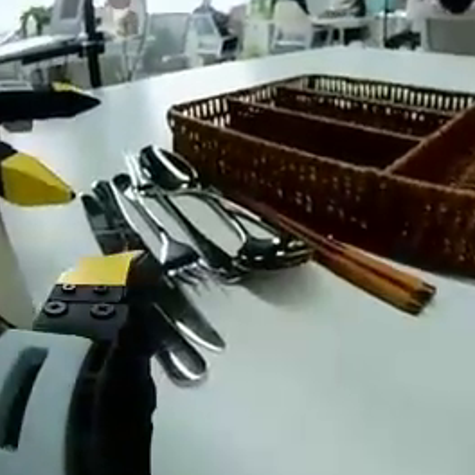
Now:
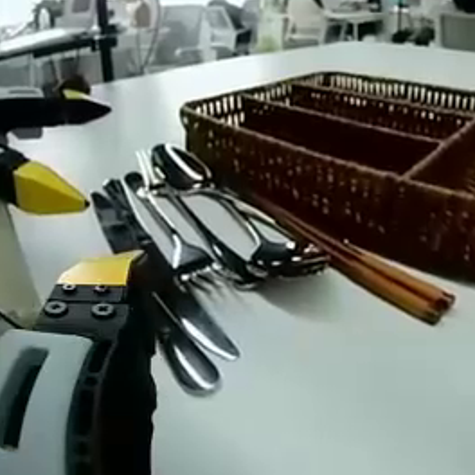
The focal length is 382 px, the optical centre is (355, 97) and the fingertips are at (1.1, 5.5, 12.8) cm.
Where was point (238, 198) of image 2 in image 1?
[223, 197]
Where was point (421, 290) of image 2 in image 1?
[403, 281]
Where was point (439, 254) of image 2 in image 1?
[421, 247]
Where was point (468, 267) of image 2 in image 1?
[449, 259]
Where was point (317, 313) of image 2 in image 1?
[302, 306]
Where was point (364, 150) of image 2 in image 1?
[347, 148]
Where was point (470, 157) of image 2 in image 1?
[452, 155]
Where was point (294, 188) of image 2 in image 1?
[278, 186]
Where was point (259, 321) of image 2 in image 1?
[245, 313]
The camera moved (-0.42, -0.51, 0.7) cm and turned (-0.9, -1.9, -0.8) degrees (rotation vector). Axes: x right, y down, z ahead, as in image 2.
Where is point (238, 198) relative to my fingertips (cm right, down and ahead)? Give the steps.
Same point in image 1: (223, 197)
Lens distortion: too large to triangulate
Depth by eye ≈ 29.3 cm
Right of the camera ≈ -9.6 cm
Down from the camera ≈ 8.3 cm
From the fingertips = (right, down, depth) - fingertips = (-9.6, 8.3, 29.3) - (1.1, 5.5, 12.8) = (-10.7, 2.8, 16.5) cm
Would closing now pinch that exact spot? no
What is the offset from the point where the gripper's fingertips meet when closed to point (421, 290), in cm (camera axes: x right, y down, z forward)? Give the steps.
Same point in image 1: (403, 281)
Lens distortion: too large to triangulate
Depth by eye ≈ 18.5 cm
Right of the camera ≈ 3.6 cm
Down from the camera ≈ 10.5 cm
From the fingertips = (right, down, depth) - fingertips = (3.6, 10.5, 18.5) - (1.1, 5.5, 12.8) = (2.5, 5.0, 5.7) cm
Would closing now pinch that exact spot? no
